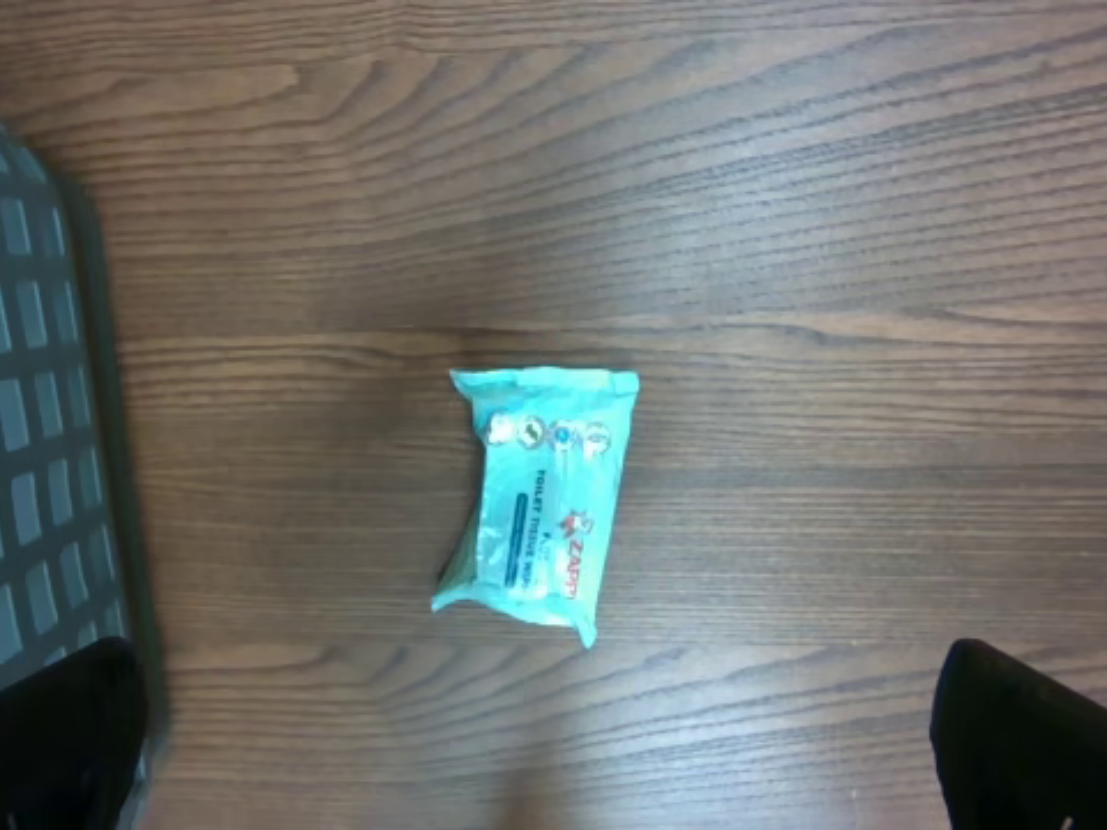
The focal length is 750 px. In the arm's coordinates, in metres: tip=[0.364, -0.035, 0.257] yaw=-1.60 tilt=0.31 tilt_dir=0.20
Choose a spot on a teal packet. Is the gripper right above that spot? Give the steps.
Teal packet: at (552, 413)
Where the gripper would land: (566, 405)
Error right in the image ≈ -0.006 m
Error up in the image ≈ -0.004 m
Image right, in the arm's axes = (cos(yaw), sin(yaw)) = (cos(-1.60), sin(-1.60)) = (-0.029, -1.000)
Image up, in the arm's axes = (-sin(yaw), cos(yaw)) = (1.000, -0.029)
Move = error right · image right + error up · image up = -0.006 · (-0.029, -1.000) + (-0.004) · (1.000, -0.029) = (-0.004, 0.006) m
New position = tip + move = (0.364, -0.035) + (-0.004, 0.006) = (0.360, -0.029) m
Distance to move = √((-0.004)² + 0.006²) = 0.007 m
Lined up (within 0.02 m)? 0.007 < 0.02, so yes
